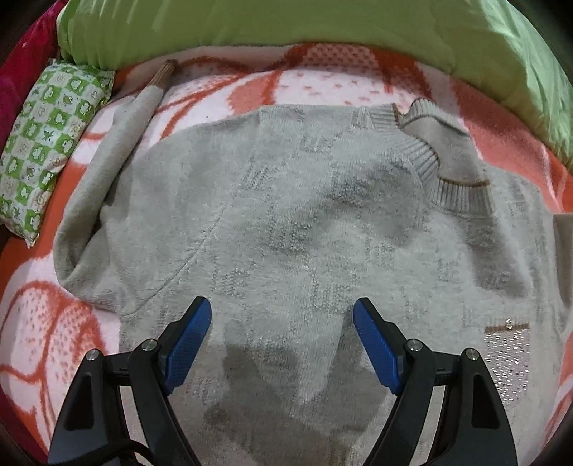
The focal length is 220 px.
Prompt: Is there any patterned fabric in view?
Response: Yes, there is.

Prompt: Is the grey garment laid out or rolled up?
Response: Laid out, with some wrinkles

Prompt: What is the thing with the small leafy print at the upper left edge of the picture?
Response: A green and white patterned cloth

Prompt: For the point at <123, 245> and the point at <419, 77>, which is farther from the camera?
Response: The point at <419, 77>.

